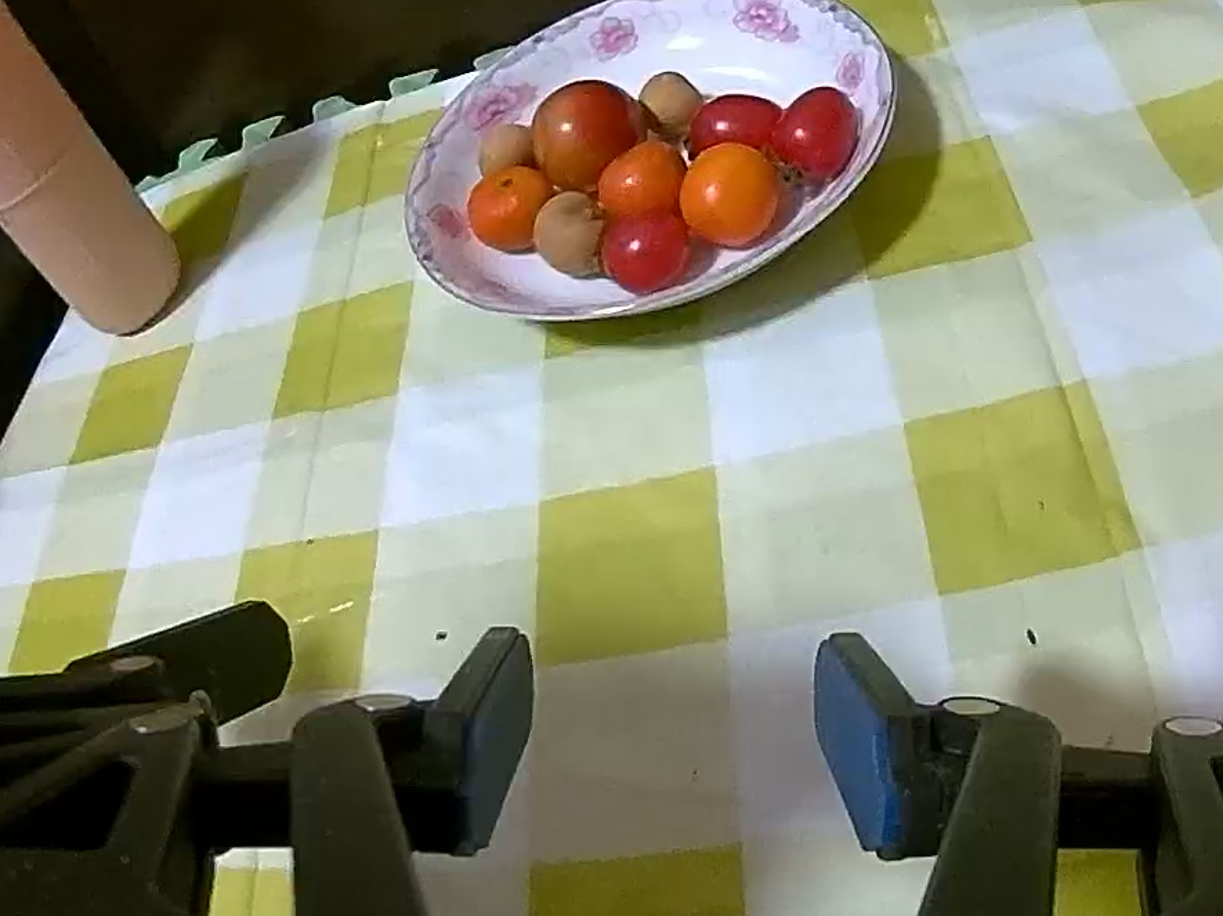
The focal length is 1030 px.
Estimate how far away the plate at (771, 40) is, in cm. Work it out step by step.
True size ≈ 18.1 cm
Edge pixels: (421, 265), (877, 37)
Size in pixels = √((877 - 421)² + (265 - 37)²) = 510 px
Distance = focal length · true size / size in pixels = 1030 · 18.1 / 510 = 36.6 cm
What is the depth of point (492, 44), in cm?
47.2
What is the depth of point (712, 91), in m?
0.398
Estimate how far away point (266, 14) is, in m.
0.456
